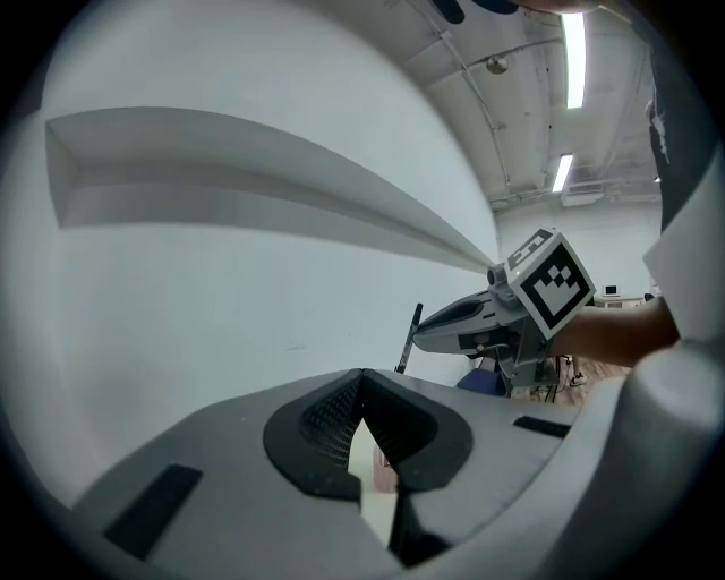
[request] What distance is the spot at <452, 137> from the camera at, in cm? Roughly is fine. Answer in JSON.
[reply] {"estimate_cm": 131}
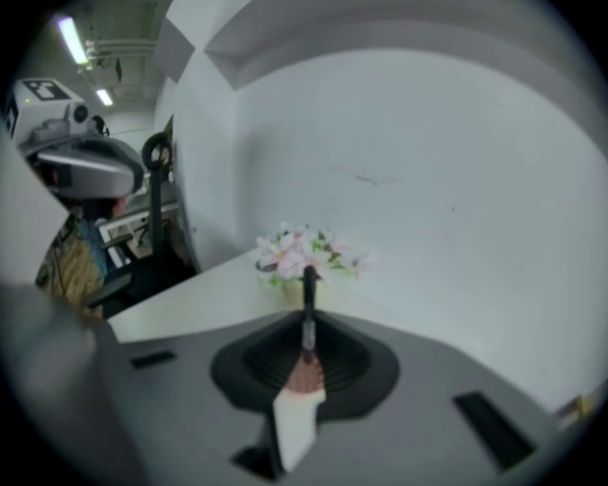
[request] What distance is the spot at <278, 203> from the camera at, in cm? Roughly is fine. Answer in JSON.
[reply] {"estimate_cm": 45}
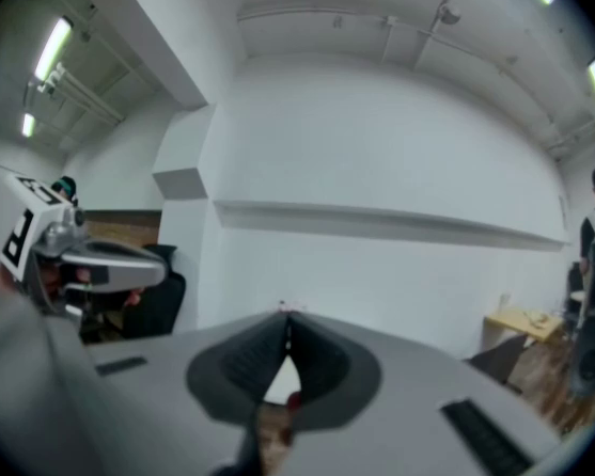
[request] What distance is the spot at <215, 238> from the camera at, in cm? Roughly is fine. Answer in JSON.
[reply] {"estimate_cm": 97}
